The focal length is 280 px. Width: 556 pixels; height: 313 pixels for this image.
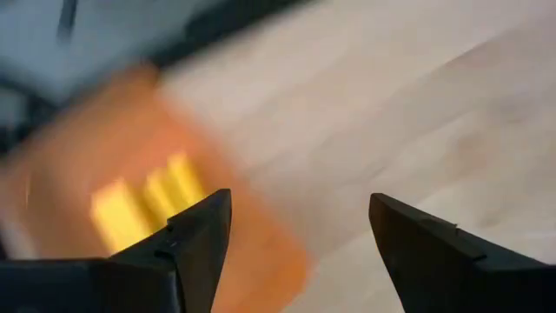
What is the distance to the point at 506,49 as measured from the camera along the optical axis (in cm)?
26.0

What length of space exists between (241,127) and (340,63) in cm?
11.0

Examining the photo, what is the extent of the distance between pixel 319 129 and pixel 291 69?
0.202 ft

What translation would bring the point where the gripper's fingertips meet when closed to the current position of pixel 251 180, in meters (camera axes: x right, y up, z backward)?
(-0.035, 0.001, -0.139)

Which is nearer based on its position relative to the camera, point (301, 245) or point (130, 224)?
point (130, 224)

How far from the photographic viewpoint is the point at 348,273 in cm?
23.6

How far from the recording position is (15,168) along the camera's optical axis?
0.819ft

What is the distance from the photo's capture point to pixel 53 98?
26.3 cm

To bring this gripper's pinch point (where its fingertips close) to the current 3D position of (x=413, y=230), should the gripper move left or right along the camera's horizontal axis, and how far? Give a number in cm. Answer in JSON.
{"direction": "right", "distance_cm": 2.8}

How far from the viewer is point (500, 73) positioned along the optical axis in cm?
25.7

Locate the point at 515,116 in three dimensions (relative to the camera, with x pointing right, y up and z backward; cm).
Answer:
(21.3, 4.0, -25.2)

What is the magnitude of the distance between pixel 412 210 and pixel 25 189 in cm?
31.3

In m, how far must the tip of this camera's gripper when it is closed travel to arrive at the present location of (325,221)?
0.14

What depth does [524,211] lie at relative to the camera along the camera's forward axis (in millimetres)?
240

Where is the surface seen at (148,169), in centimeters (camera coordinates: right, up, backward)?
(-11.8, -0.9, -25.1)

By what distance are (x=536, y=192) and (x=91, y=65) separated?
16.63 inches

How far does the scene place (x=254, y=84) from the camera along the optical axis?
0.854ft

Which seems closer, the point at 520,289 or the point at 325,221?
the point at 520,289

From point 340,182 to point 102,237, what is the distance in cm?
21.2

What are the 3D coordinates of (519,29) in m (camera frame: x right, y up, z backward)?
(0.225, 0.123, -0.263)

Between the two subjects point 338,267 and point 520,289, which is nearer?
point 520,289

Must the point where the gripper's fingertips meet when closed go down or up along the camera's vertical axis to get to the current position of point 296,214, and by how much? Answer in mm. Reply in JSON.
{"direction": "down", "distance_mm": 28}

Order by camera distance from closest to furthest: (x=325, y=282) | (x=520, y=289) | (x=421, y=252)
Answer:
(x=520, y=289) → (x=421, y=252) → (x=325, y=282)

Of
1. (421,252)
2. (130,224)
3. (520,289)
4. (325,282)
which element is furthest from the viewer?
(325,282)

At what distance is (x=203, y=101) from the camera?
0.26 m

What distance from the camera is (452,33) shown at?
26.4cm

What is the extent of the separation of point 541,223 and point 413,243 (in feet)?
0.81
